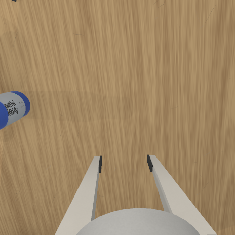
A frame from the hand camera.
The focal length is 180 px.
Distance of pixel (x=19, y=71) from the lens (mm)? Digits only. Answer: 261
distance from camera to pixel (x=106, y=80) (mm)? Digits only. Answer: 265
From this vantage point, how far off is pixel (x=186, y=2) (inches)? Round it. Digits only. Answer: 9
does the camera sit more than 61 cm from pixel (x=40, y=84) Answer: no
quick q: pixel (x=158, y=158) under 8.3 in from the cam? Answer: no
